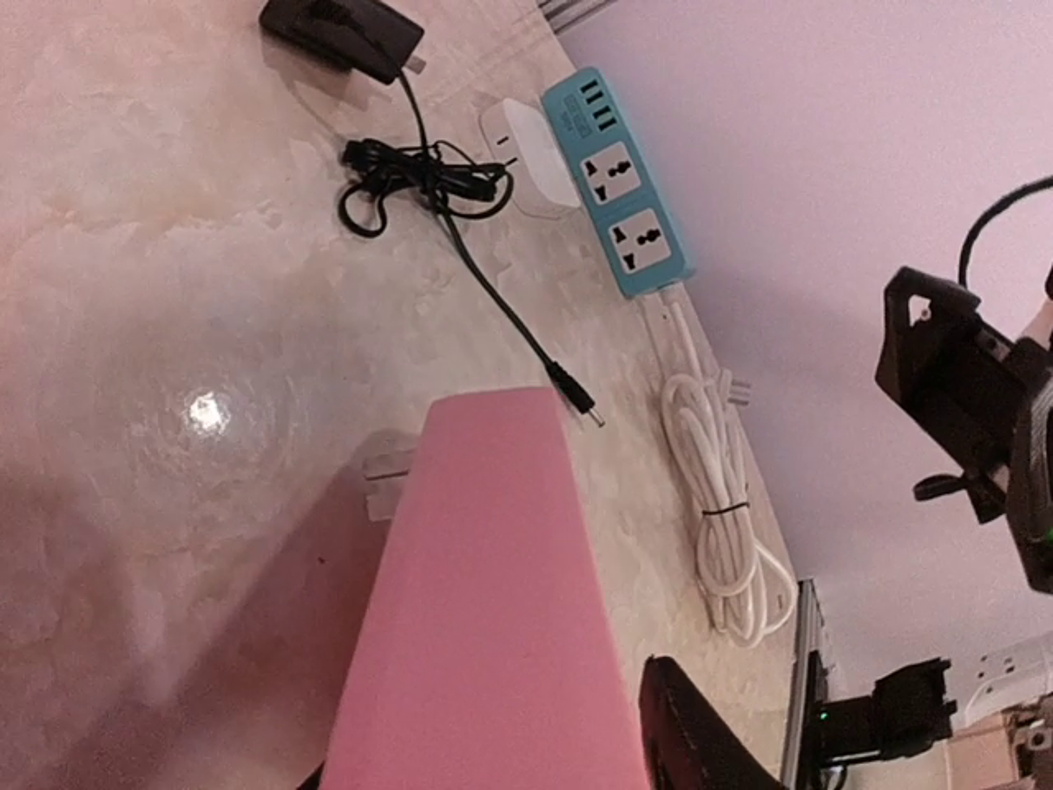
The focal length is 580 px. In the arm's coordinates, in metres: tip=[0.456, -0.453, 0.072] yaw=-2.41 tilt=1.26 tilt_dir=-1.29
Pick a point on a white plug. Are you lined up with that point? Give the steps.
White plug: pixel (517, 132)
Going straight down, the gripper lands at: (341, 687)
Error right in the image ≈ 0.040 m
Error up in the image ≈ 0.256 m
Image right, in the arm's axes = (cos(yaw), sin(yaw)) = (cos(-2.41), sin(-2.41)) = (-0.744, -0.668)
Image up, in the arm's axes = (-sin(yaw), cos(yaw)) = (0.668, -0.744)
Move = error right × image right + error up × image up = 0.040 × (-0.744, -0.668) + 0.256 × (0.668, -0.744) = (0.141, -0.217) m
New position = tip + move = (0.456, -0.453) + (0.141, -0.217) = (0.597, -0.670) m
Length of the move = √(0.141² + (-0.217)²) = 0.259 m
Lined up (within 0.02 m)? 0.259 ≥ 0.02, so no
